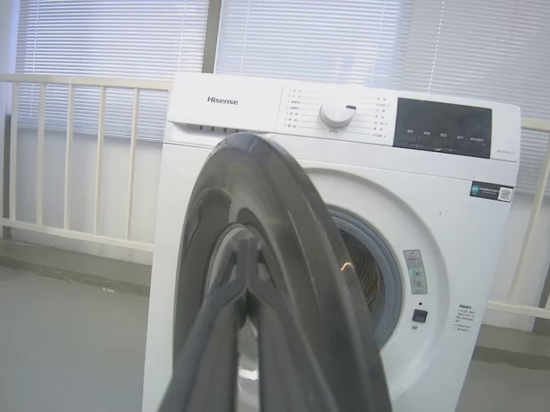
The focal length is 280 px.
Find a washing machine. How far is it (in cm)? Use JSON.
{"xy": [405, 155], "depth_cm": 44.1}
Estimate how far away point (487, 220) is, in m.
0.432
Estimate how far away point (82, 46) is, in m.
1.404
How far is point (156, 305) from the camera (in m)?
0.543
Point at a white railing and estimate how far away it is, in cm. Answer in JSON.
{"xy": [138, 84], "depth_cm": 132.1}
